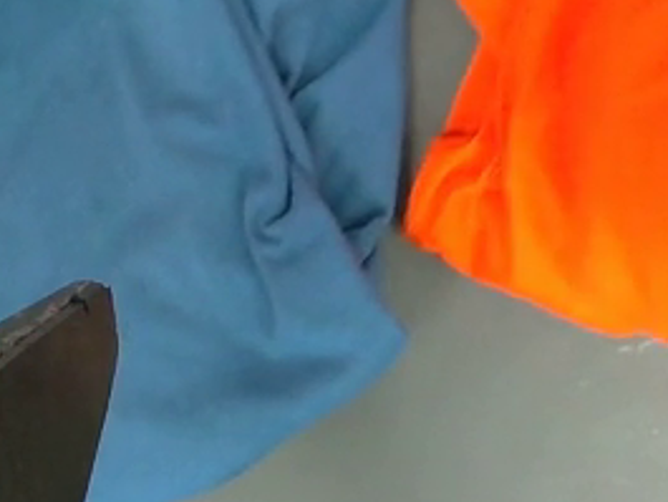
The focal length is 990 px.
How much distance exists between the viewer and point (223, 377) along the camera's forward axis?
0.339 m

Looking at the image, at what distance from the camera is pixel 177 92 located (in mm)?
335

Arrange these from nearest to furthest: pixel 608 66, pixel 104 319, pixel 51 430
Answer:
1. pixel 51 430
2. pixel 104 319
3. pixel 608 66

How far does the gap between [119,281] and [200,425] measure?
0.188ft

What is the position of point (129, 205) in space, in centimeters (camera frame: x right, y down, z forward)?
(-7.1, -1.6, 34.7)

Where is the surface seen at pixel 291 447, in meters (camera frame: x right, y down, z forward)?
(-0.016, 0.074, 0.380)

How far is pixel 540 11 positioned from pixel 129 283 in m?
0.167

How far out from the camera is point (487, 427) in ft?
1.184

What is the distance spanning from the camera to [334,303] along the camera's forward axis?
32.0 cm

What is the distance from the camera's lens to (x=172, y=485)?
0.343 meters

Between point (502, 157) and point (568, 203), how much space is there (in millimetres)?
26

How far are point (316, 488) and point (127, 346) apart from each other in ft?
0.302

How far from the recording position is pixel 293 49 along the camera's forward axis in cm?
33.0

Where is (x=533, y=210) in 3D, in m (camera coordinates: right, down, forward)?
(0.064, -0.013, 0.315)

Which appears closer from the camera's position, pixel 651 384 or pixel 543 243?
pixel 543 243

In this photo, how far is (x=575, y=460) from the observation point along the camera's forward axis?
35.5 centimetres

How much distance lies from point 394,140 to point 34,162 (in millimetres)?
129

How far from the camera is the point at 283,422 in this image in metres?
0.330

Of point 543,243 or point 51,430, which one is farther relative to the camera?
point 543,243

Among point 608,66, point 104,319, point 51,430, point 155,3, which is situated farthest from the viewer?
point 155,3

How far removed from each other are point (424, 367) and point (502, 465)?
0.149 ft

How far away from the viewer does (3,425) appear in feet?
0.364

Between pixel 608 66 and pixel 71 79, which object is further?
pixel 71 79
